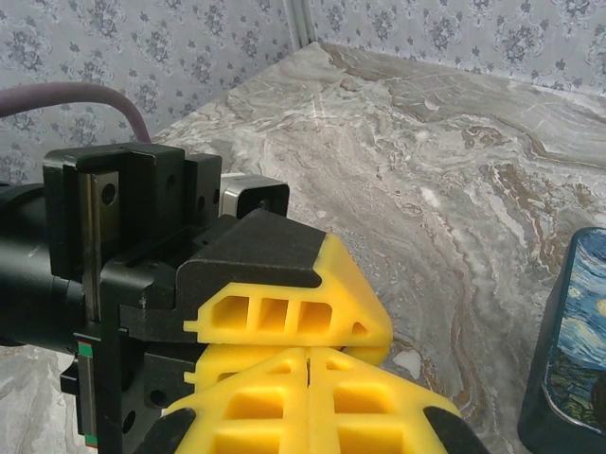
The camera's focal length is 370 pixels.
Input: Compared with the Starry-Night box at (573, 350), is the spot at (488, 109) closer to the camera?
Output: no
